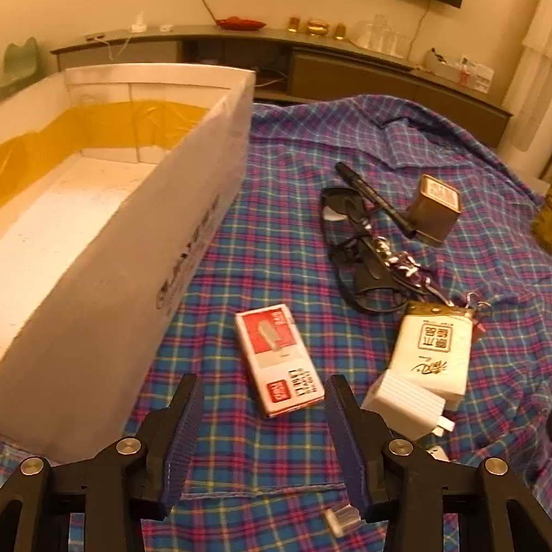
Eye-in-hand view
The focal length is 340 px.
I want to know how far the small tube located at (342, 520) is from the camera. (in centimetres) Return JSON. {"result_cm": 15.4}
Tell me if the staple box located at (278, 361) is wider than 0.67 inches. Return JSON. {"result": true}
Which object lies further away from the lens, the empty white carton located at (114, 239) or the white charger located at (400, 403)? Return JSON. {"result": "white charger"}
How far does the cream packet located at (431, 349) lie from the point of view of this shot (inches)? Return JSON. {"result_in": 7.4}
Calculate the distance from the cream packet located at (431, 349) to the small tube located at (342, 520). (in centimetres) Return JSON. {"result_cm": 11.6}
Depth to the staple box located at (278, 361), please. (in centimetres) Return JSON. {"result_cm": 20.1}
